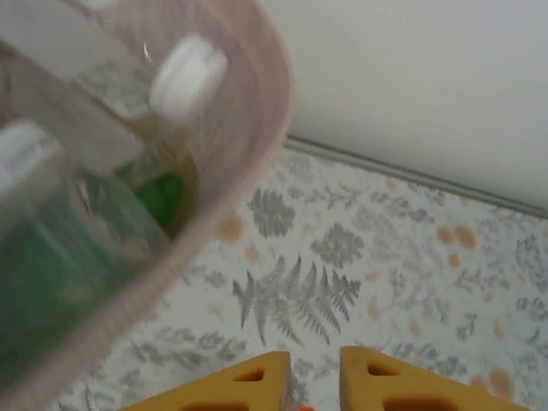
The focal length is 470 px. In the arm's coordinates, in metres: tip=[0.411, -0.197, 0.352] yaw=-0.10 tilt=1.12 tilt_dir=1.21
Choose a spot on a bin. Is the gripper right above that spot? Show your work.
Bin: pixel (256, 116)
Spot straight below the gripper: below the picture
Error right in the picture ≈ 0.002 m
Error up in the picture ≈ 0.124 m
Picture right, in the arm's axes = (cos(yaw), sin(yaw)) = (cos(-0.10), sin(-0.10)) = (0.995, -0.100)
Picture up, in the arm's axes = (-sin(yaw), cos(yaw)) = (0.100, 0.995)
Move = error right * picture right + error up * picture up = 0.002 * (0.995, -0.100) + 0.124 * (0.100, 0.995) = (0.014, 0.123) m
New position = tip + move = (0.411, -0.197) + (0.014, 0.123) = (0.425, -0.074) m
Length of the move = sqrt(0.014^2 + 0.123^2) = 0.124 m
Lined up (within 0.02 m)? 0.124 >= 0.02, so no
